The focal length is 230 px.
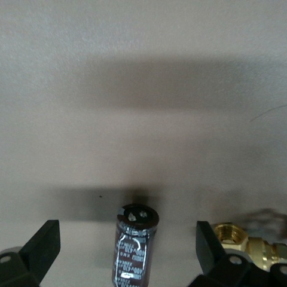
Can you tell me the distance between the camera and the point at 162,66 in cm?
15.0

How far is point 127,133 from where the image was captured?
0.16 metres

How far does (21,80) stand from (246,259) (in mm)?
165

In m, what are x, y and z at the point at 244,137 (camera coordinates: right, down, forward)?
(0.071, -0.004, 0.164)

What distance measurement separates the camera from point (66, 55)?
5.80 inches

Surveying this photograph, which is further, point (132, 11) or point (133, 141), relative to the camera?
point (133, 141)

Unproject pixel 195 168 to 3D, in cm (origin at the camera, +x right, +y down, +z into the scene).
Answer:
(3.8, 1.8, 17.0)

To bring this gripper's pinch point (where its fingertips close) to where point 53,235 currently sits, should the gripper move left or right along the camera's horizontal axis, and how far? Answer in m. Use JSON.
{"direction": "left", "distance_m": 0.044}

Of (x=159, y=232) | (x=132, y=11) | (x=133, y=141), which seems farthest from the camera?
(x=159, y=232)

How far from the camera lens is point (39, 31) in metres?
0.14

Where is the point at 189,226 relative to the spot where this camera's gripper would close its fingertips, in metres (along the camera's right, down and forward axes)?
(0.048, 0.003, 0.022)

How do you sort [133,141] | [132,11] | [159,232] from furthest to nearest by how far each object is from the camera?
[159,232], [133,141], [132,11]

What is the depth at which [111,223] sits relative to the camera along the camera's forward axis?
18.4cm

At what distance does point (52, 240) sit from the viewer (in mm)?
140

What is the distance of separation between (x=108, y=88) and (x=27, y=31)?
60 millimetres

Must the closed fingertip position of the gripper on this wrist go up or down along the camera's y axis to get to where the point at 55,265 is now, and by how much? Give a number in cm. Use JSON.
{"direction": "down", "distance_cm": 4.1}

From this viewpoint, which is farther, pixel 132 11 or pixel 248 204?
pixel 248 204

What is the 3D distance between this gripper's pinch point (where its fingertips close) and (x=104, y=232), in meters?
0.03

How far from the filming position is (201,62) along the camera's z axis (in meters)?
0.15

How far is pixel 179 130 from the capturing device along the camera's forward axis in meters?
0.16

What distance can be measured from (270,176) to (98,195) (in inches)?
5.12

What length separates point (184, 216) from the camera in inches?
7.18

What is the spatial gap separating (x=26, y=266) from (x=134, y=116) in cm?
10.5

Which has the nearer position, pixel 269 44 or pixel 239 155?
pixel 269 44

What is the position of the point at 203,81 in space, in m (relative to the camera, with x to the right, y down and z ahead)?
(0.040, -0.041, 0.153)

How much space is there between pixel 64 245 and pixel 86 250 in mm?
19

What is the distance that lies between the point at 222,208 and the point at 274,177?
4.5 cm
